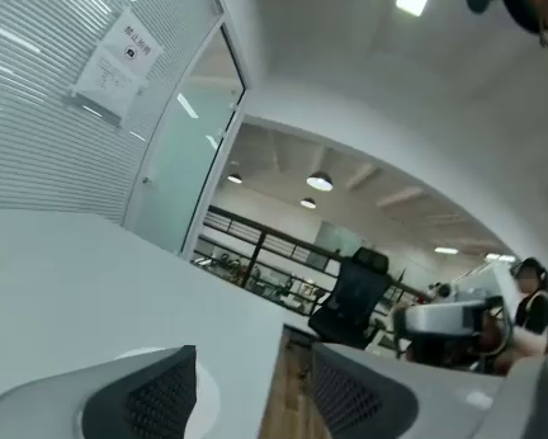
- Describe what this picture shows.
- A tilted view past a gripper's two dark, textured fingers shows a white tabletop, a dark office chair, a frosted glass door, shelves and a person at the right edge of an indoor workspace.
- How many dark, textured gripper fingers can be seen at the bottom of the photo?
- Two.
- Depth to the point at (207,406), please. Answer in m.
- 0.16 metres.
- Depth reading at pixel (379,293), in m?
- 1.58 metres.
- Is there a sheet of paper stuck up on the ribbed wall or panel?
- Yes, there is.
